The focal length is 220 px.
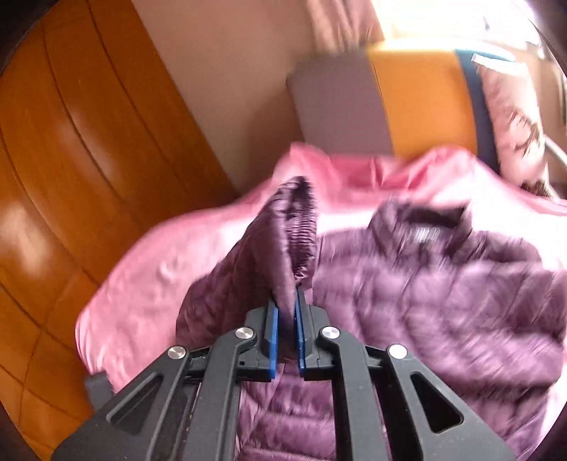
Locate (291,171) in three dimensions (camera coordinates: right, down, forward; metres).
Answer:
(0.031, -0.223, 0.743)

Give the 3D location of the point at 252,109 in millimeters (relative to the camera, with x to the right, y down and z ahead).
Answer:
(-177, -739, 1118)

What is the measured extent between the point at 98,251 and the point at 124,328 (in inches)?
22.48

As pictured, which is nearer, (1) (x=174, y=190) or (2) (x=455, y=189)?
(2) (x=455, y=189)

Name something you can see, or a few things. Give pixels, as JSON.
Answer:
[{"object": "deer-print pillow", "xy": [514, 121]}]

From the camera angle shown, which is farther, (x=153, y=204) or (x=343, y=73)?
(x=153, y=204)

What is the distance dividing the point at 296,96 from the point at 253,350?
0.958m

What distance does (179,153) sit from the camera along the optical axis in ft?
3.817

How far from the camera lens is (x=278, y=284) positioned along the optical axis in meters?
0.108

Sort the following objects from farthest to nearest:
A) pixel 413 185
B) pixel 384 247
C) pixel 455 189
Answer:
pixel 413 185 → pixel 455 189 → pixel 384 247

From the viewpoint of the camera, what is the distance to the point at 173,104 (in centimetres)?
107.6

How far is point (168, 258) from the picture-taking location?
0.567 meters

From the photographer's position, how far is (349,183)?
2.673 ft

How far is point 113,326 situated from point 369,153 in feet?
3.532

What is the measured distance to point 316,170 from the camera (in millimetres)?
803

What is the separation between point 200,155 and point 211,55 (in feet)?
2.227

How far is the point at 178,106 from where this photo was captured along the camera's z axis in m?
1.110

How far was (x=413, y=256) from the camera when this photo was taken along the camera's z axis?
25.1cm
